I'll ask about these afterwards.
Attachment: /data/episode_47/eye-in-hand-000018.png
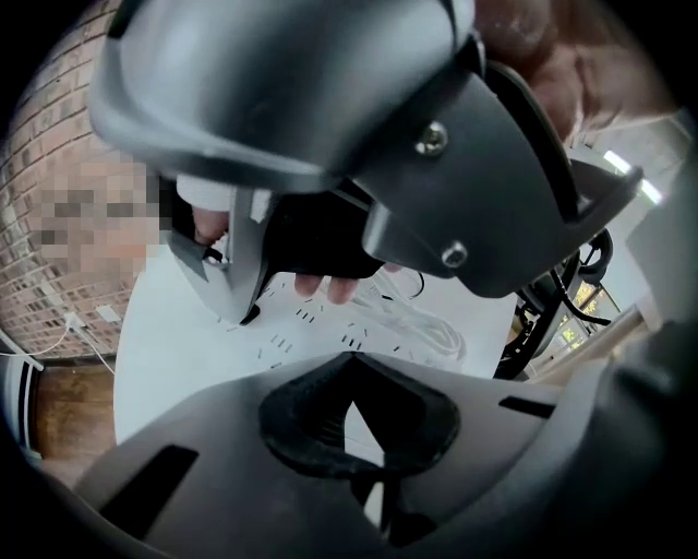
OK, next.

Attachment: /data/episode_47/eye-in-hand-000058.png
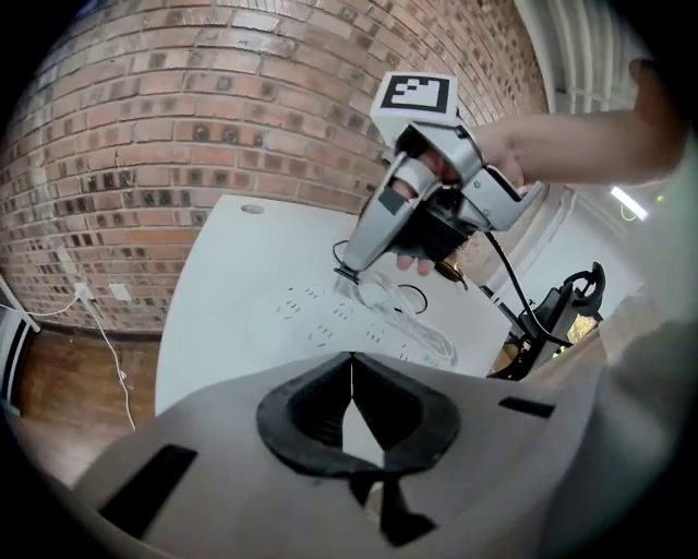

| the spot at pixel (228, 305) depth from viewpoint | 16.5 cm |
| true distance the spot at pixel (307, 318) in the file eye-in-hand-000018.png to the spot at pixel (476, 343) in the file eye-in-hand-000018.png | 23.9 cm |
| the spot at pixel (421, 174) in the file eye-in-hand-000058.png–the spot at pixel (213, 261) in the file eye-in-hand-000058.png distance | 27.5 cm |
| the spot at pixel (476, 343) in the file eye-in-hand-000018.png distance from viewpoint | 19.8 cm |
